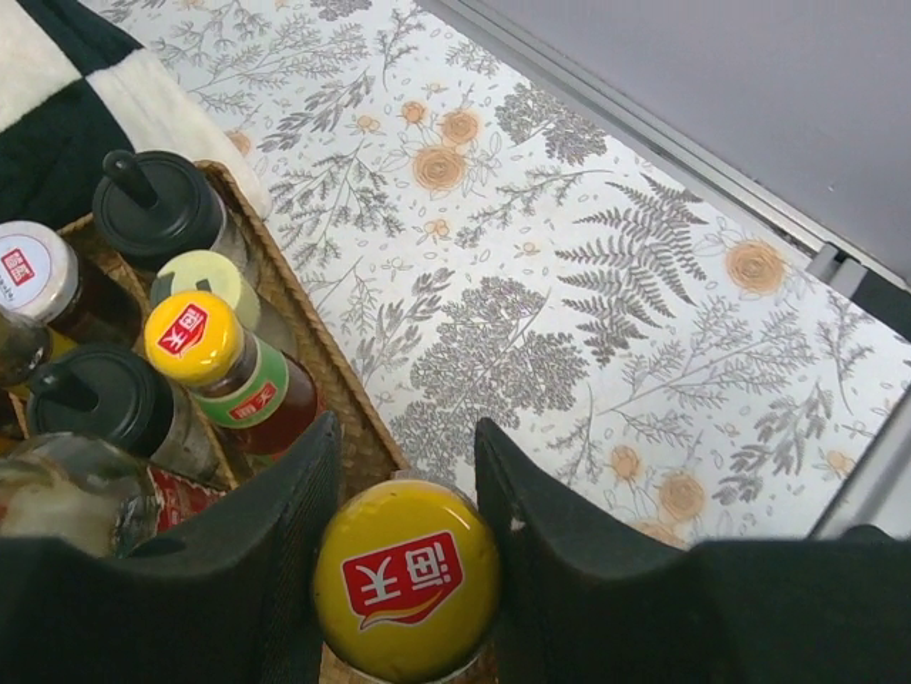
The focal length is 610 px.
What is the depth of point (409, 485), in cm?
10.2
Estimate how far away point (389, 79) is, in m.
0.487
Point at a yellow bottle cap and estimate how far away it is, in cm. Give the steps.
Location: (192, 328)
Opposite edges: (149, 315), (237, 359)
Apparent size = sqrt((237 - 149)^2 + (359 - 315)^2) = 98 px
Real size: about 3.4 cm
Depth = focal length * real size / apparent size = 610 * 3.4 / 98 = 21.2 cm
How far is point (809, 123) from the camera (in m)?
0.437
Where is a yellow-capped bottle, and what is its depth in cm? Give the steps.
Location: (246, 381)
Opposite edges: (198, 401), (258, 339)
Apparent size = sqrt((258 - 198)^2 + (401 - 339)^2) = 86 px
Real size: about 3.3 cm
Depth = focal length * real size / apparent size = 610 * 3.3 / 86 = 23.4 cm
